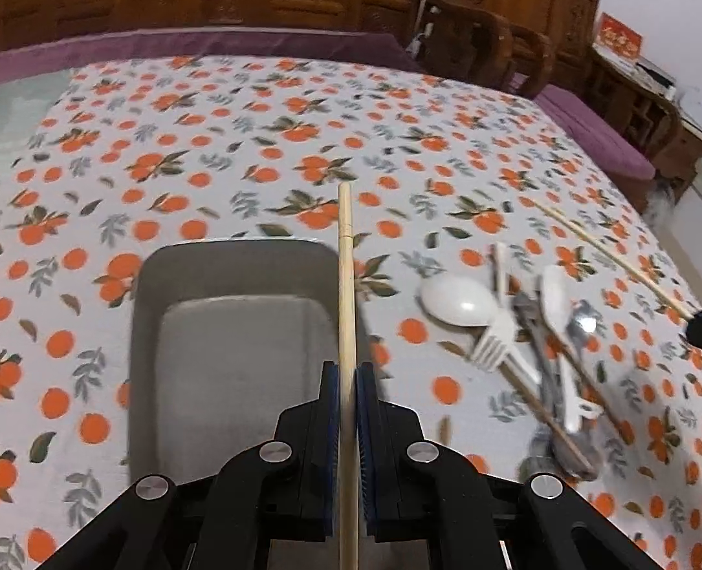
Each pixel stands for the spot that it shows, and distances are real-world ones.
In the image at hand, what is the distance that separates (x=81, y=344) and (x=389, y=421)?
0.219 metres

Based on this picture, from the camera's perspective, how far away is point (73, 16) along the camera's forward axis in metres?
0.772

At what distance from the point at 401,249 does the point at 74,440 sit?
27.8 cm

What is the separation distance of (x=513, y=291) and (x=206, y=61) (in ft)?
1.728

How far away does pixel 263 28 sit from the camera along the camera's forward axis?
98.0cm

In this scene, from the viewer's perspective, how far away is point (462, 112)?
21.75 inches

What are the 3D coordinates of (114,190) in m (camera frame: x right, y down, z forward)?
(-0.209, -0.083, 0.301)

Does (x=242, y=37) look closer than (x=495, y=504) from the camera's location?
No

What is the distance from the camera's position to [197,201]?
0.313m

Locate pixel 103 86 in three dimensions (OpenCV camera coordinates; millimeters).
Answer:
(-337, -269, 416)

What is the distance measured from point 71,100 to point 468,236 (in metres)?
0.515

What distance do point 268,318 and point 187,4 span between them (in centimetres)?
113.1

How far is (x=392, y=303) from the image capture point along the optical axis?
0.290m

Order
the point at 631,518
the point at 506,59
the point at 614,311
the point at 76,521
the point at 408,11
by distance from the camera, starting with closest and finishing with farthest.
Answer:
the point at 76,521
the point at 631,518
the point at 614,311
the point at 506,59
the point at 408,11

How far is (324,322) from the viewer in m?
0.263

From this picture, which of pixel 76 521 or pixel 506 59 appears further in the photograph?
pixel 506 59

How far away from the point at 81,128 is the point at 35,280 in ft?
0.730

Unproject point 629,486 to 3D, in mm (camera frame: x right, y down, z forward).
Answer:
(216, 158, 224)

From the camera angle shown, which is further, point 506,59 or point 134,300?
point 506,59

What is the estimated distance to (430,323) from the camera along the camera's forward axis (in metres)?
0.286

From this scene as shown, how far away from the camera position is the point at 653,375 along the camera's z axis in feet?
0.988

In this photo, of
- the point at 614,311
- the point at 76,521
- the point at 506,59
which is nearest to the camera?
the point at 76,521

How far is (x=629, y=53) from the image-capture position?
121.4cm
